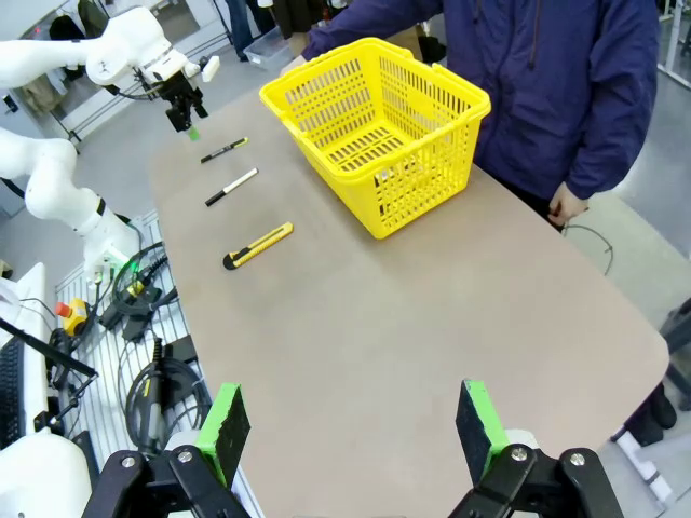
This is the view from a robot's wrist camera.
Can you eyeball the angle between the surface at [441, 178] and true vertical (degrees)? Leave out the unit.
9

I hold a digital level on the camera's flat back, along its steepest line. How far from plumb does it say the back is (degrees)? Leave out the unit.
53

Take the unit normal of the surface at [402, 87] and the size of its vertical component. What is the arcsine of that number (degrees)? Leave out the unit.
8

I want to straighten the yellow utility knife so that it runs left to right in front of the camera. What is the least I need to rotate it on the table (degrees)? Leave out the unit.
25

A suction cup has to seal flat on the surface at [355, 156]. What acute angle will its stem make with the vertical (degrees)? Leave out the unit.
2

